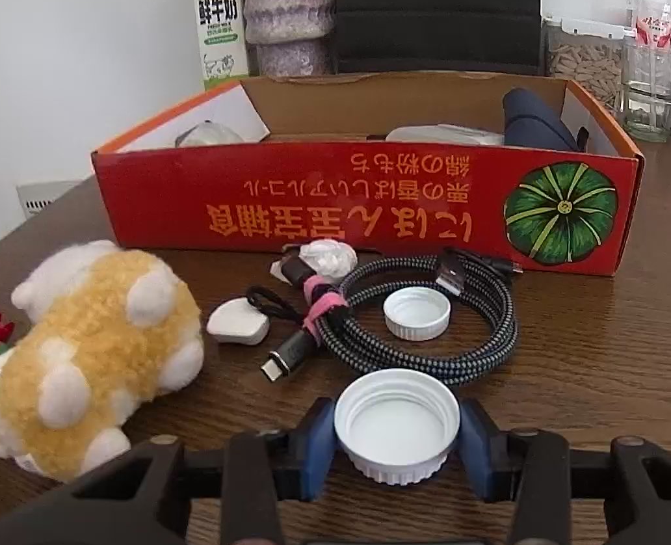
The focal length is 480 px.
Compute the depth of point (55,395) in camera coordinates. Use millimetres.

140

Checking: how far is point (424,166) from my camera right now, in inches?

9.2

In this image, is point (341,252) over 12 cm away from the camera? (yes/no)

Yes

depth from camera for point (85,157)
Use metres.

0.993

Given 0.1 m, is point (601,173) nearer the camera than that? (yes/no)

No

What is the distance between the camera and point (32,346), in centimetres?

15.3

